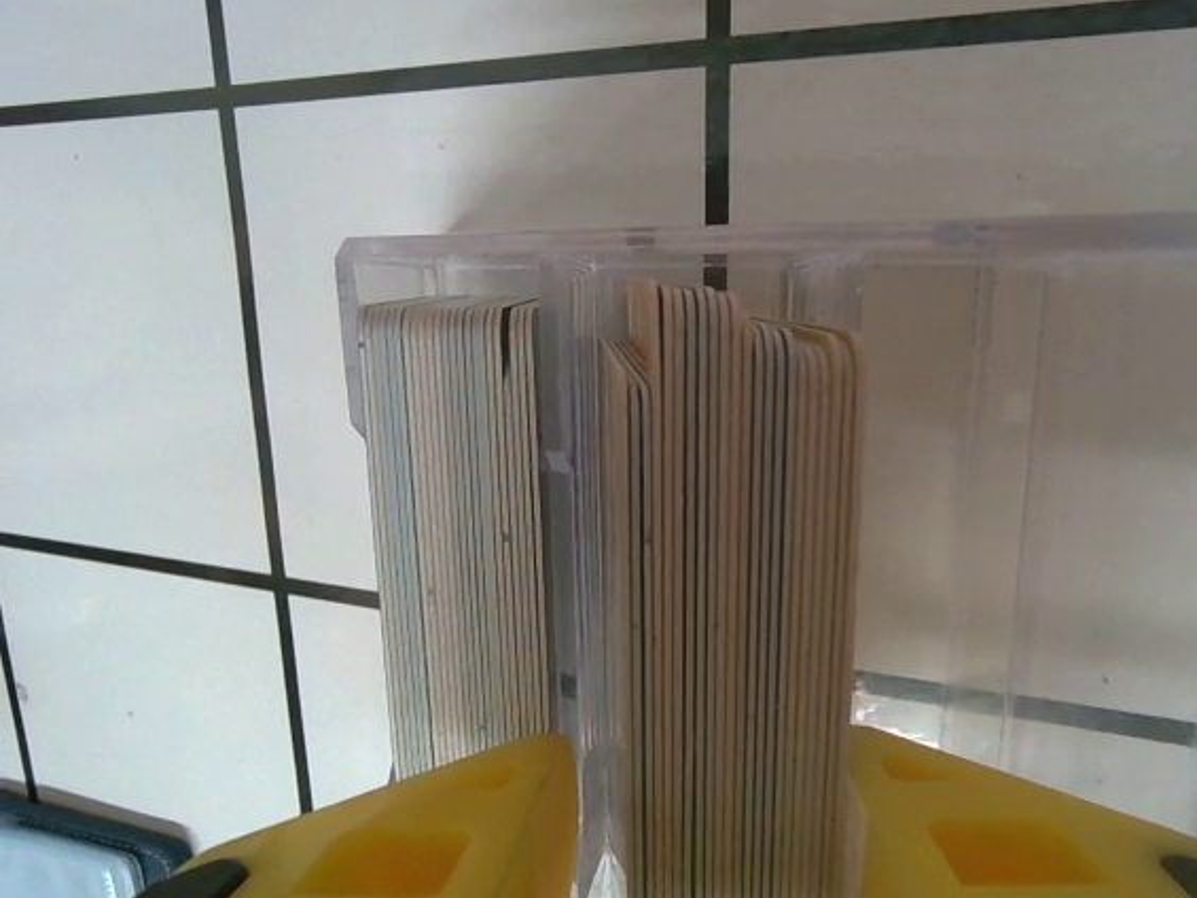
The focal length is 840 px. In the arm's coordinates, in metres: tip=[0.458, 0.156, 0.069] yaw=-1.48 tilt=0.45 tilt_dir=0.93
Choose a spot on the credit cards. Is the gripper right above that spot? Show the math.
Credit cards: at (731, 585)
Spot straight below the gripper: (695, 775)
Gap right in the image: about 0.006 m
Gap up in the image: about 0.025 m
Image right, in the arm's axes = (cos(yaw), sin(yaw)) = (cos(-1.48), sin(-1.48)) = (0.091, -0.996)
Image up, in the arm's axes = (-sin(yaw), cos(yaw)) = (0.996, 0.091)
Move = gap right * image right + gap up * image up = 0.006 * (0.091, -0.996) + 0.025 * (0.996, 0.091) = (0.025, -0.004) m
New position = tip + move = (0.458, 0.156) + (0.025, -0.004) = (0.483, 0.152) m
Distance to move = sqrt(0.025^2 + (-0.004)^2) = 0.025 m
Lined up (within 0.02 m)? 0.025 >= 0.02, so no
